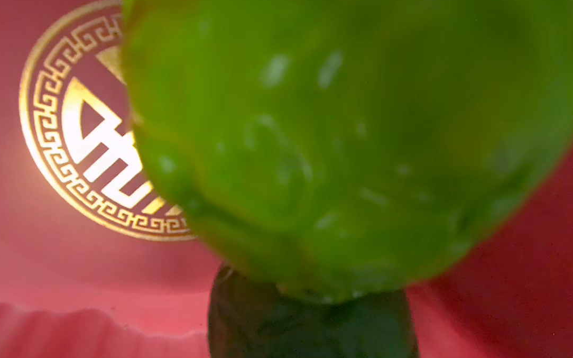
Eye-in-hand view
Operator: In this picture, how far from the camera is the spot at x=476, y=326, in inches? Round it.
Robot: Approx. 4 in
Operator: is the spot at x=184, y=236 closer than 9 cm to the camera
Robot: No
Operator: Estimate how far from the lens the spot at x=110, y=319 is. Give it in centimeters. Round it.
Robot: Approx. 12 cm
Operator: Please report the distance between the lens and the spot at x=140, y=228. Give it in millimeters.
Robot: Approx. 105 mm
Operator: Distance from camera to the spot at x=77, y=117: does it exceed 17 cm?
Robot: No
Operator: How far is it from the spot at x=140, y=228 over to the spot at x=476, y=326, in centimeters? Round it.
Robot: Approx. 10 cm
